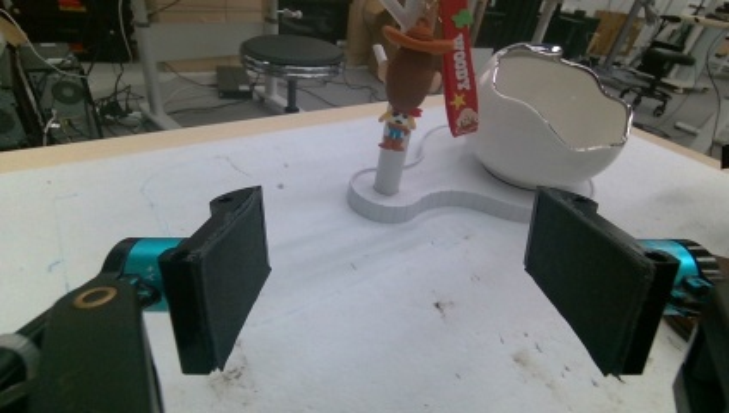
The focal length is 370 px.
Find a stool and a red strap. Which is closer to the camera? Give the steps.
Stool: at (293, 57), depth ≈ 103.0 cm
Red strap: at (459, 80), depth ≈ 23.0 cm
Depths: 23.0 < 103.0
Answer: red strap
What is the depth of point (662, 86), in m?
3.17
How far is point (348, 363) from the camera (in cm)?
18.5
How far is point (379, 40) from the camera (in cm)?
256.1
